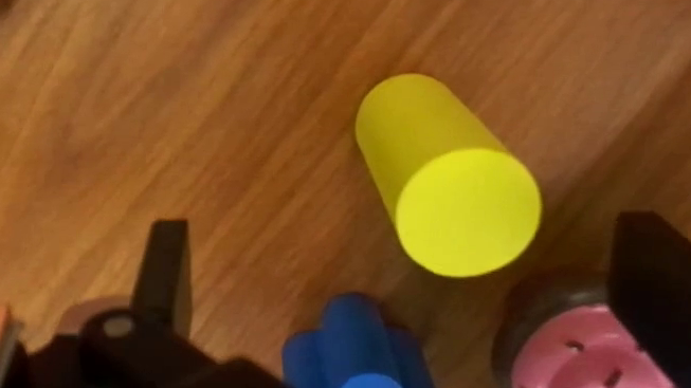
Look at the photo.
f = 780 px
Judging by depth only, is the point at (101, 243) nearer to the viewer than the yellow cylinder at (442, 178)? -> nope
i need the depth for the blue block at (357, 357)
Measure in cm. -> Roughly 21.3 centimetres from the viewpoint.
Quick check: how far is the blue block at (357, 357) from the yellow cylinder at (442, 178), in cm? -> About 7.7 centimetres apart.
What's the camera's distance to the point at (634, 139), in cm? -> 23.1 centimetres.
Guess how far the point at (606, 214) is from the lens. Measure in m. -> It's about 0.240 metres away.
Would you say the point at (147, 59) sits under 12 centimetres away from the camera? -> nope
